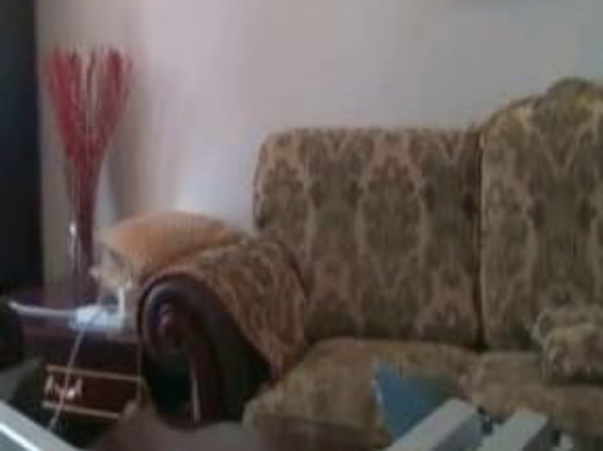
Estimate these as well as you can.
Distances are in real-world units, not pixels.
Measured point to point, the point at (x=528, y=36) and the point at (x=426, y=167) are 0.5 metres apart.
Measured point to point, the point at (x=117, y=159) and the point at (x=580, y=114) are 1.8 metres apart.
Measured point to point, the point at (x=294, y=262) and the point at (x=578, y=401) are 1.0 metres apart.
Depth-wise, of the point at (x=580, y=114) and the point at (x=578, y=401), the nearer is the point at (x=578, y=401).
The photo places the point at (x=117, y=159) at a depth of 2.9 metres.
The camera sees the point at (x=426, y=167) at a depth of 2.3 metres.
